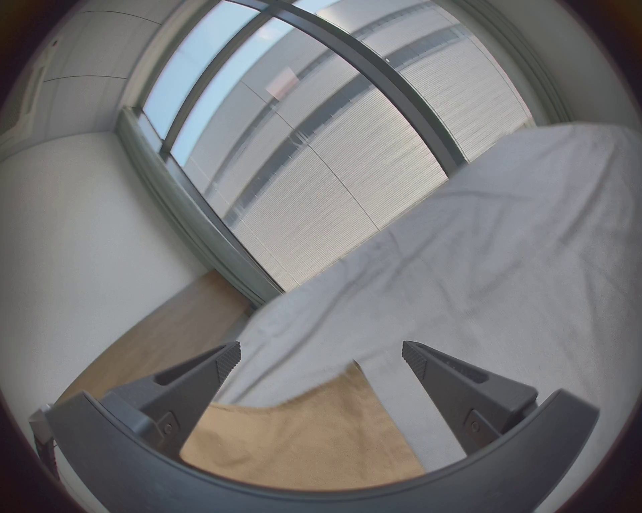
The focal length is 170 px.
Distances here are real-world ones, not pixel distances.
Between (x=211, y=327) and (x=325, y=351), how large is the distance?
0.920 meters

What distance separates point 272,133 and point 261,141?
86mm

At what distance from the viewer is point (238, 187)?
3.557ft

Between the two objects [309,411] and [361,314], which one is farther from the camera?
[361,314]

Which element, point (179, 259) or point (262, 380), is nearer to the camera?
point (262, 380)

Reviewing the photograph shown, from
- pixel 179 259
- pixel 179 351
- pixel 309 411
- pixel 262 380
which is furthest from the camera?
pixel 179 259

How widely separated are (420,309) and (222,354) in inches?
12.27

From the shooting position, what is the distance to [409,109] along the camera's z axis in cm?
65.7

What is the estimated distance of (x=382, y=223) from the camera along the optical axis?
0.966 metres

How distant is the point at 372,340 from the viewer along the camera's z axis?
0.305m

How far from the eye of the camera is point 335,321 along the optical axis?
44.9 centimetres

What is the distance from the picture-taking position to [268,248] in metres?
1.195

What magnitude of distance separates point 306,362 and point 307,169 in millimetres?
954

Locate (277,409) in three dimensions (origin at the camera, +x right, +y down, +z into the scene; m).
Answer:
(-0.093, 0.330, 0.293)

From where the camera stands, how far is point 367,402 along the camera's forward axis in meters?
0.201

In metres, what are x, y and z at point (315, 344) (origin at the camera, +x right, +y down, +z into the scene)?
(-0.013, 0.229, 0.421)

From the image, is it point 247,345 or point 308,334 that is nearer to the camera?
point 308,334

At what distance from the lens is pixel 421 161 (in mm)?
799

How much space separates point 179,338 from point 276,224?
91.3 cm

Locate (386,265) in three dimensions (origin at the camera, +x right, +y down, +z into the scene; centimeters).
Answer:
(19.7, 2.5, 49.9)

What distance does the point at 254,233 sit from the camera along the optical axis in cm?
117.9

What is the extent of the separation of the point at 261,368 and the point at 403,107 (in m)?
1.319

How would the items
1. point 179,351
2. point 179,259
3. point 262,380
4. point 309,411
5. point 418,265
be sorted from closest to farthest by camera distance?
point 309,411
point 418,265
point 262,380
point 179,351
point 179,259
